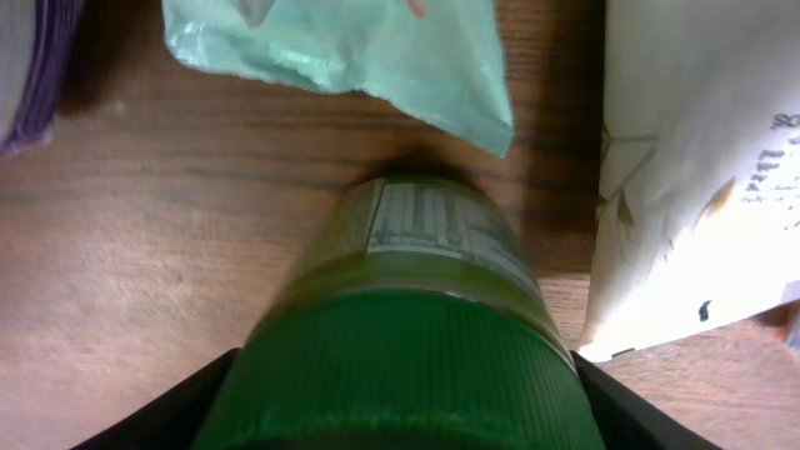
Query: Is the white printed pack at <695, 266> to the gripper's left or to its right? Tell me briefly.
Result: In this image, the white printed pack at <695, 266> sits on the gripper's right.
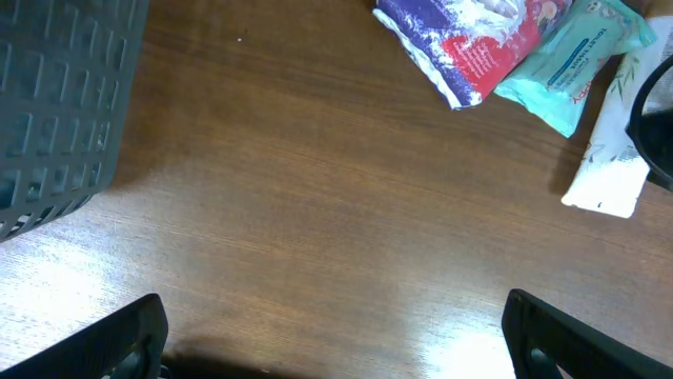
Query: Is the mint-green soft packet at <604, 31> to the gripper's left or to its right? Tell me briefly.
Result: In this image, the mint-green soft packet at <604, 31> sits on the gripper's right.
